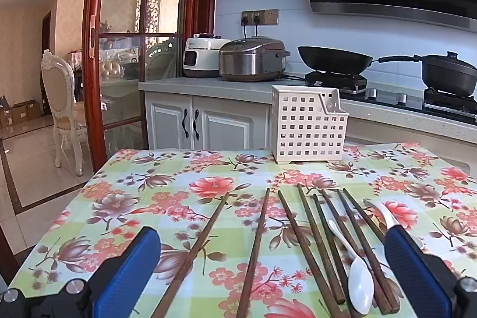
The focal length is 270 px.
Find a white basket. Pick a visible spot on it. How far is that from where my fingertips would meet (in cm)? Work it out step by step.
Where the fingertips would meet: at (271, 223), depth ≈ 13.1 cm
White basket: at (311, 119), depth ≈ 51.2 cm
Forward = object depth - fingertip depth = 51.2 - 13.1 = 38.1 cm
Right of the fingertips ≈ 7.5 cm
Down from the fingertips ≈ -10.0 cm
Straight-line distance = sqrt(forward^2 + right^2 + down^2) = sqrt(38.1^2 + 7.5^2 + (-10.0)^2) = 40.1 cm
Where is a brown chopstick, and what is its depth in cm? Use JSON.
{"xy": [328, 298], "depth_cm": 22.4}
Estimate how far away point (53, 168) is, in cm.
200.8
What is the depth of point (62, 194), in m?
1.612
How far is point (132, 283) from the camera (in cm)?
7.9
